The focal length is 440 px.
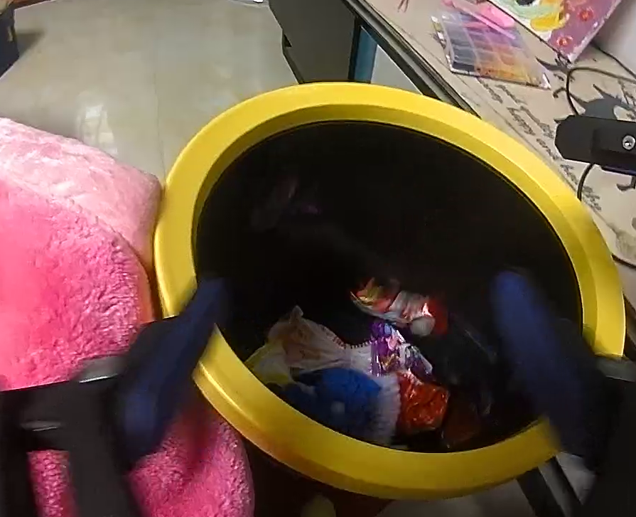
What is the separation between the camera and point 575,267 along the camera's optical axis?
0.833ft

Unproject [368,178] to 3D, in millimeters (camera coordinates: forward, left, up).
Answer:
(342, -40, 63)

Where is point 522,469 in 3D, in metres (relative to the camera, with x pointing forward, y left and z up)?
(0.152, -0.080, -0.091)

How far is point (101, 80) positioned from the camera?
1.19 m

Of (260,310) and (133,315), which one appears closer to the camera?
(133,315)

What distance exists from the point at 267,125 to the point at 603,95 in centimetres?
53.3

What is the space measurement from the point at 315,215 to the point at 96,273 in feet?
0.72

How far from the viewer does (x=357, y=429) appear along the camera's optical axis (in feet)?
1.10

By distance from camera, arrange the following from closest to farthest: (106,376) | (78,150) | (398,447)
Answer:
1. (106,376)
2. (78,150)
3. (398,447)

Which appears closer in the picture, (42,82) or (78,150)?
(78,150)

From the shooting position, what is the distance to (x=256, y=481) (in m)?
0.25

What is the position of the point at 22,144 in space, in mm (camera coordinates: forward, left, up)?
(187, 158, 51)

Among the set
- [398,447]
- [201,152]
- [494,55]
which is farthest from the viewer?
[494,55]

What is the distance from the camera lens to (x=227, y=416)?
163mm

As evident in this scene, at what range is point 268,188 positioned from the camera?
0.30 m

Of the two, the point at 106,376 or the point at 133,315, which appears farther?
the point at 133,315

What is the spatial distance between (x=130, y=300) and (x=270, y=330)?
9.61 inches

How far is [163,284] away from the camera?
17.6cm

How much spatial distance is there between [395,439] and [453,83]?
40.5 cm

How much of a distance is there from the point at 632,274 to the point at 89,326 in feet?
1.34

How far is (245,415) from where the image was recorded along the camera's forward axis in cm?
15.3

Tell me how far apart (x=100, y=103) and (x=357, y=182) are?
109.5cm

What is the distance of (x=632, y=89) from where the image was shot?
0.53 meters
